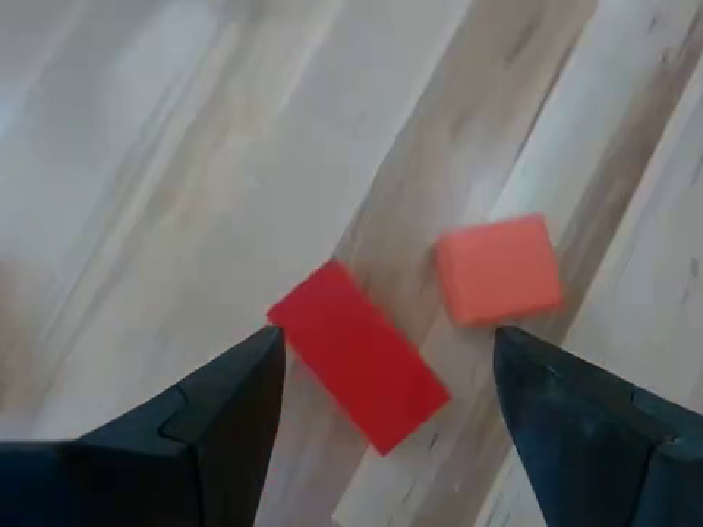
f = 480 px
Q1. Please state the horizontal and vertical adjustment that aligns the gripper's axis with the orange cube.
[A] 3 cm right / 1 cm up
[B] 3 cm left / 1 cm up
A1. [A]

Q2. I need the approach-axis distance from the fingertips to the red block. Round it.
A2. 4 cm.

Q3. In the camera on the hand, the red block is how much up or down from the gripper center line?
[A] 2 cm up
[B] 2 cm down
A3. [B]

Q4. If the gripper moves 2 cm in the direction it points, is it still short of the orange cube, or not?
[A] Yes
[B] No
A4. [A]

